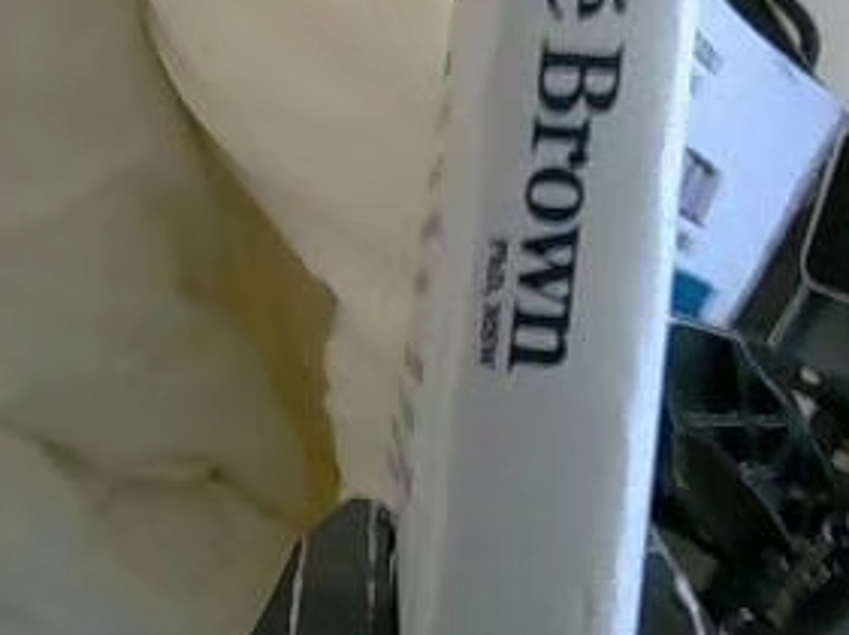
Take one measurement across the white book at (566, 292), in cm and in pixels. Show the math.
Actual size: about 1.4 cm
Endpoints: (423, 278), (667, 303)
Size in the image = sqrt((667 - 423)^2 + (303 - 278)^2) = 245 px
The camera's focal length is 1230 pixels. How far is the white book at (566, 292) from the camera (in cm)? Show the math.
Distance from the camera = focal length * actual size / size in the image = 1230 * 1.4 / 245 = 7.0 cm
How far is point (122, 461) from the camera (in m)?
0.28
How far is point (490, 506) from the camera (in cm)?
6.6
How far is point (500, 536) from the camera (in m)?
0.07
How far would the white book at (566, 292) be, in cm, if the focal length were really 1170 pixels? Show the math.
Distance from the camera = focal length * actual size / size in the image = 1170 * 1.4 / 245 = 6.7 cm
